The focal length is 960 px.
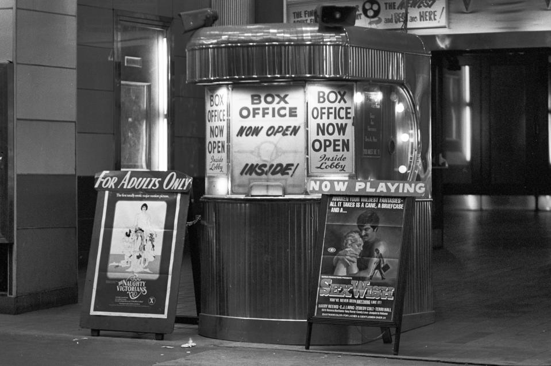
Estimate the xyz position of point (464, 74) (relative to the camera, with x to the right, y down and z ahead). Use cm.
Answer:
(505, -289, 2566)

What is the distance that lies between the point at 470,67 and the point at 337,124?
17961mm

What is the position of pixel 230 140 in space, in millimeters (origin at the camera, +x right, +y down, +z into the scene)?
(-416, -395, 8914)

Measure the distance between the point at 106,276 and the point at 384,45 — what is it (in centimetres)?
337

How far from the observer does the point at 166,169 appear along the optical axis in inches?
607

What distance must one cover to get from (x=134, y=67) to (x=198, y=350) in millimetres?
7499

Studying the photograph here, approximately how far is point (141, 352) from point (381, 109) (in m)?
3.14

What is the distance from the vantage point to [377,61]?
878 cm

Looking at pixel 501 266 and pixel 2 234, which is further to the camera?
pixel 501 266

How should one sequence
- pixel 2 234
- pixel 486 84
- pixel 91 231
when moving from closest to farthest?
pixel 2 234
pixel 91 231
pixel 486 84

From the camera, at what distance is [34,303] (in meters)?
10.5

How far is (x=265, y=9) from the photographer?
16656 millimetres

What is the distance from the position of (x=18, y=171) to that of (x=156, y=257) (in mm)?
2355

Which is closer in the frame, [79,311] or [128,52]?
[79,311]

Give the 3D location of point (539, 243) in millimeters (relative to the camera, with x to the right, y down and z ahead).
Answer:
(4966, 1147, 18078)

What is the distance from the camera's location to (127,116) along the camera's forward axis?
14898mm

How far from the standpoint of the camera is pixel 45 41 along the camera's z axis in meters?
10.6

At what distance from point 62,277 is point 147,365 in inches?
139

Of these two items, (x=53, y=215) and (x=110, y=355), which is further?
(x=53, y=215)

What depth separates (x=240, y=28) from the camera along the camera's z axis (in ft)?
28.7

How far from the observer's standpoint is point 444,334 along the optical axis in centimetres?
902

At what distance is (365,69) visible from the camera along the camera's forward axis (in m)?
8.67

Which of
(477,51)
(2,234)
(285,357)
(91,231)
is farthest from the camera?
(477,51)
